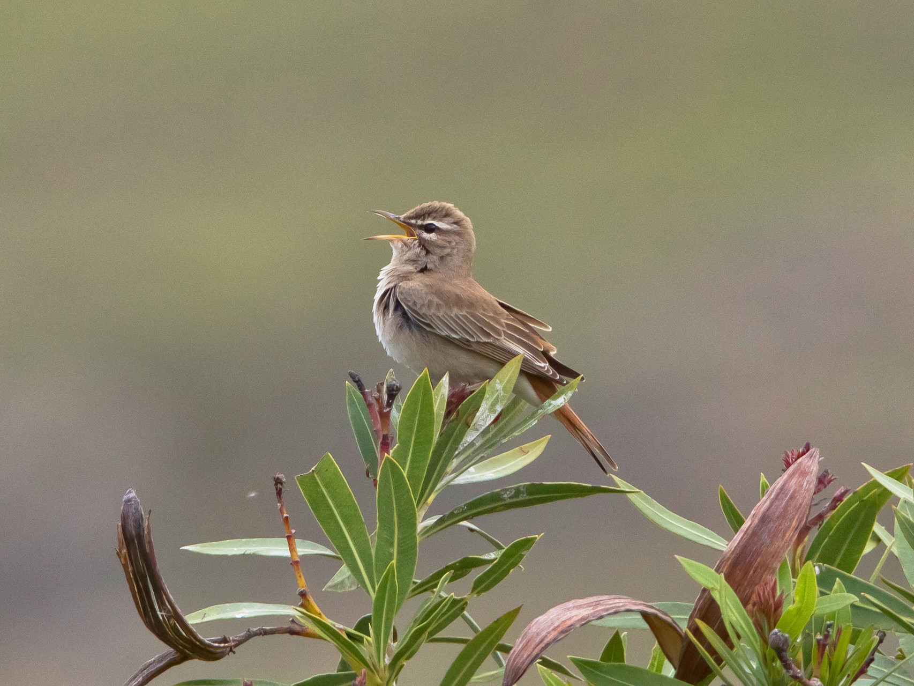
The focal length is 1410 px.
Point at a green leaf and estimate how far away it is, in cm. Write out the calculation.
Location: (515, 500)
Edges: (423, 522), (630, 489)
Apparent span = √((630 - 423)² + (522 - 489)²) = 210 px
Physical span ≈ 8.9 cm
Distance = focal length · physical span / apparent span = 1410 · 8.9 / 210 = 59.8 cm
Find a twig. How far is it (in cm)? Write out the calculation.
Location: (293, 551)
Edges: (275, 476), (312, 613)
Apparent span = √((312 - 275)² + (613 - 476)²) = 142 px
Physical span ≈ 5.6 cm
Distance = focal length · physical span / apparent span = 1410 · 5.6 / 142 = 55.6 cm
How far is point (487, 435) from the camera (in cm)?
62.2
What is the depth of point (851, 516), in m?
0.574
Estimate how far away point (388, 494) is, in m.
0.557
